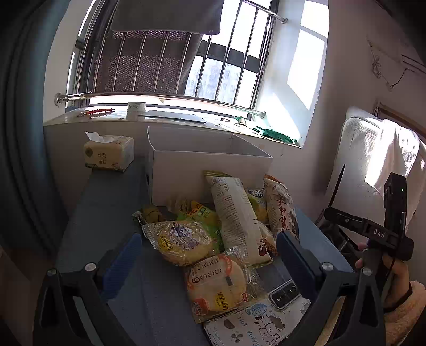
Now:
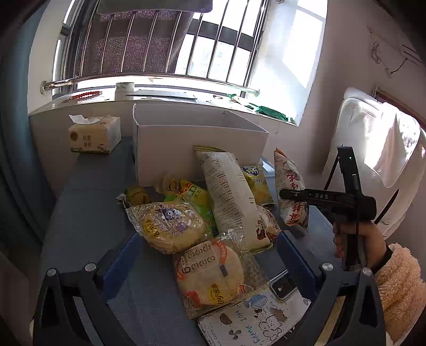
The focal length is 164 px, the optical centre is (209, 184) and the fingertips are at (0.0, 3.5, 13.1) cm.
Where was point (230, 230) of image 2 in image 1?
[235, 246]
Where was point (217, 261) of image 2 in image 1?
[223, 273]
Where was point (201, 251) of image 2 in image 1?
[209, 264]
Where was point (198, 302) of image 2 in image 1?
[205, 308]
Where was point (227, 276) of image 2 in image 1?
[231, 286]
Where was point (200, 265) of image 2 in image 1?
[208, 276]
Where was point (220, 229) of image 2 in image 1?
[226, 246]
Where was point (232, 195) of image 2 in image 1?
[238, 216]
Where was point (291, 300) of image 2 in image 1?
[289, 309]
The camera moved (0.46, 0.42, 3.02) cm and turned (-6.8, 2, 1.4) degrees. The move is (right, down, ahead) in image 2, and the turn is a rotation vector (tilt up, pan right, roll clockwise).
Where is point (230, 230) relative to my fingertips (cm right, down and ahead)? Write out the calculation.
Match in image 1: (235, 246)
Lens distortion: small
Corrected for the turn = (235, 246) rotated by (6.8, -2, -1.4) degrees = (230, 224)
Shift in y = 224 - 230 = -6 px, too small to triangulate
Depth by eye: about 18.7 cm
Right of the camera: about 2.4 cm
Down from the camera: about 5.4 cm
Offset = (right, down, depth) - fingertips = (2.4, 5.4, 18.7) - (0.0, 3.5, 13.1) = (2.4, 1.9, 5.6) cm
Between the fingers? no
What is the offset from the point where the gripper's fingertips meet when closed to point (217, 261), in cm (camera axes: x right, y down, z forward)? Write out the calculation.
Match in image 1: (223, 273)
Lens distortion: too large to triangulate
Depth by eye: about 15.9 cm
Right of the camera: about 0.8 cm
Down from the camera: about 8.1 cm
Offset = (right, down, depth) - fingertips = (0.8, 8.1, 15.9) - (0.0, 3.5, 13.1) = (0.8, 4.6, 2.8) cm
Between the fingers? no
